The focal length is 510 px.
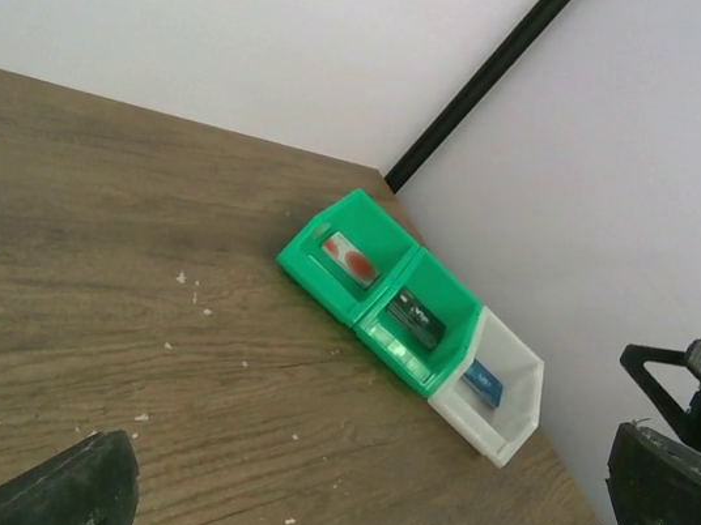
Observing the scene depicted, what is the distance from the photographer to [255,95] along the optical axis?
754mm

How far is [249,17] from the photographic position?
0.65 metres

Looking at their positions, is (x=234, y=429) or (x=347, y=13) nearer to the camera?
(x=234, y=429)

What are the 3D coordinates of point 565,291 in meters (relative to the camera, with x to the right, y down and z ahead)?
(0.342, 0.047, 0.800)

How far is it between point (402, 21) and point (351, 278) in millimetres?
388

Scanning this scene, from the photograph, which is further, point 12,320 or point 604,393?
point 604,393

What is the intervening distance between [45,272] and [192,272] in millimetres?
138

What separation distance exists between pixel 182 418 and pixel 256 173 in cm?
41.0

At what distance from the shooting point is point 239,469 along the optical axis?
16.85 inches

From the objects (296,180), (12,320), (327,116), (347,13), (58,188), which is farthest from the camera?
(327,116)

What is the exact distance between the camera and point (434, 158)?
3.272ft

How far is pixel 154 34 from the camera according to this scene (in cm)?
62.1

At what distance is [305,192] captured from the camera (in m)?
0.79

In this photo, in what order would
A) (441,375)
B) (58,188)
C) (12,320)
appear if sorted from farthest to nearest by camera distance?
(441,375)
(58,188)
(12,320)

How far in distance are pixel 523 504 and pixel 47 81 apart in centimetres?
76.0

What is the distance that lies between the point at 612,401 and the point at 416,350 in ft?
1.05

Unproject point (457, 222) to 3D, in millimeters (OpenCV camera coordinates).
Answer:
(199, -74, 951)

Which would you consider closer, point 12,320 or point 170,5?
point 12,320

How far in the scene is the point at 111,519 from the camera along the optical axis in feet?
0.28

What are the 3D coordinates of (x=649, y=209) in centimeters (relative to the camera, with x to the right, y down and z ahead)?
(43.2, -7.7, 72.2)

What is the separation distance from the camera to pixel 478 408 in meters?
0.68

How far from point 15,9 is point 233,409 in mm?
466

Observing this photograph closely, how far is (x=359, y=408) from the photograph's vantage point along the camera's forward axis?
55.7 cm
